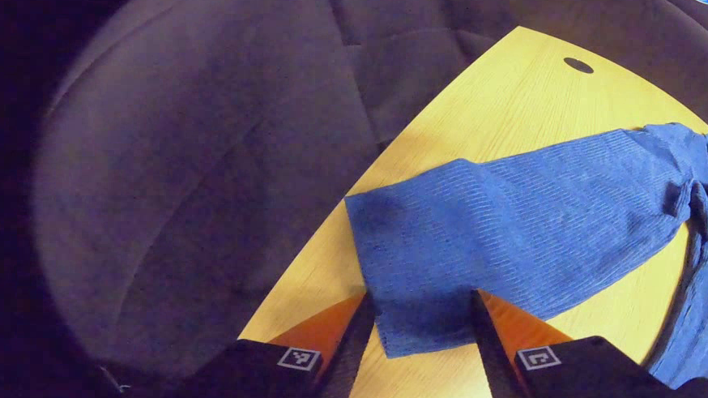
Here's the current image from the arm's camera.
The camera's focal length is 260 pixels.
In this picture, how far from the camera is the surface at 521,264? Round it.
about 14 cm
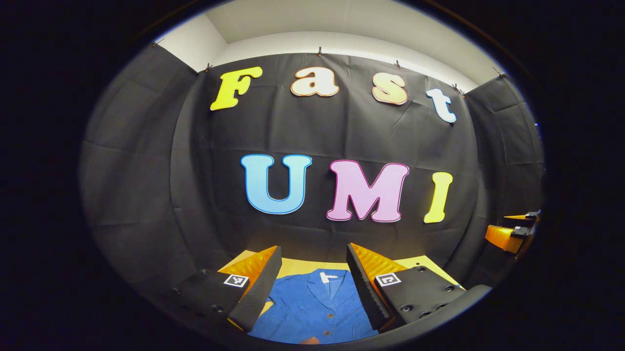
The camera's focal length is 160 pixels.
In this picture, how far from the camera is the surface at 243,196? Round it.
about 70 cm
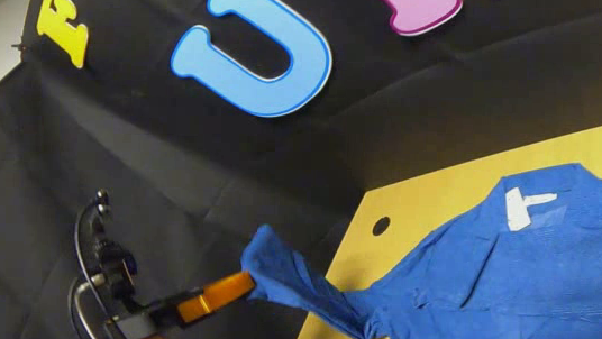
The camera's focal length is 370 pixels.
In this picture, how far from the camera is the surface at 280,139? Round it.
about 83 cm
